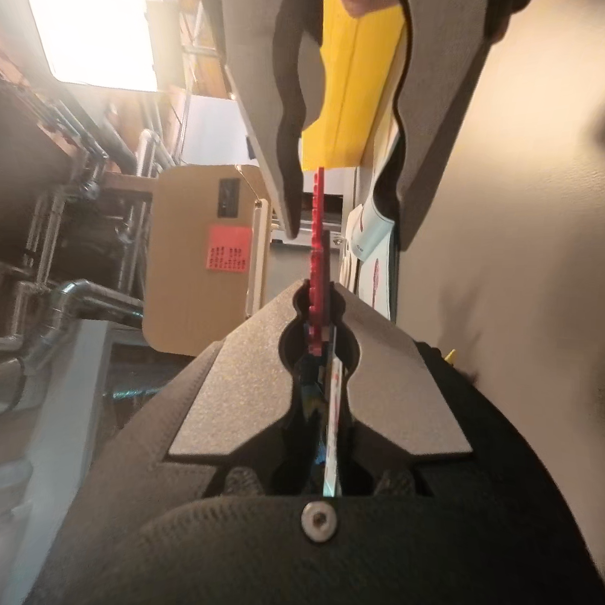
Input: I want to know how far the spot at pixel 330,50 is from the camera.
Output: Around 35.3 centimetres.
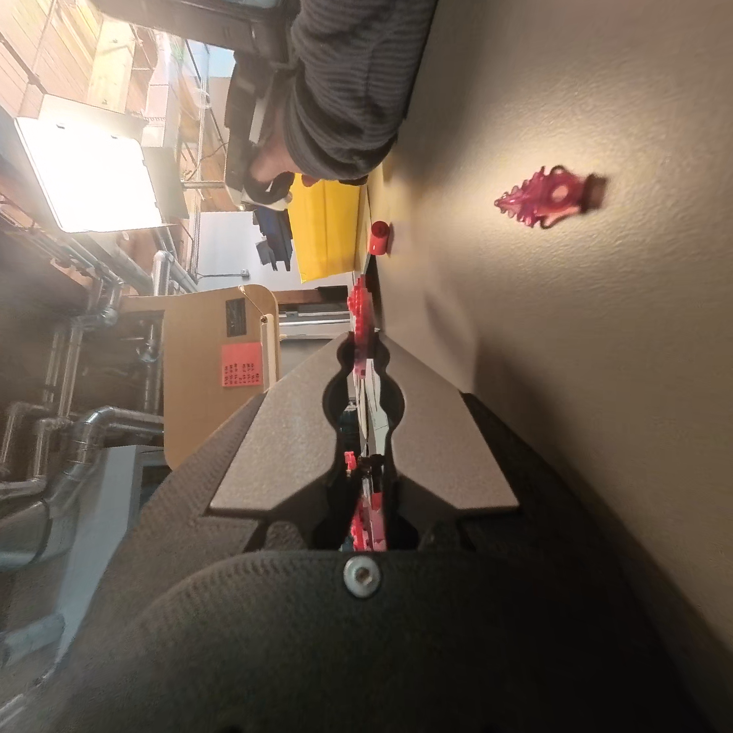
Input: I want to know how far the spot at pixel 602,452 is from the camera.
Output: Around 6.6 centimetres.
